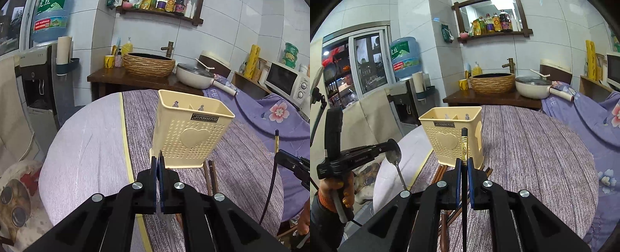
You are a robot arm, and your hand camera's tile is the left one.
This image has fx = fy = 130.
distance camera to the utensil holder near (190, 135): 0.224 m
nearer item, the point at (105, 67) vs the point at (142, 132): the point at (142, 132)
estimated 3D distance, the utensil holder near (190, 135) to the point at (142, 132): 0.175 m
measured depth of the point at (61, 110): 0.725 m
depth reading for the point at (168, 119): 0.201 m
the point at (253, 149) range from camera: 0.387 m
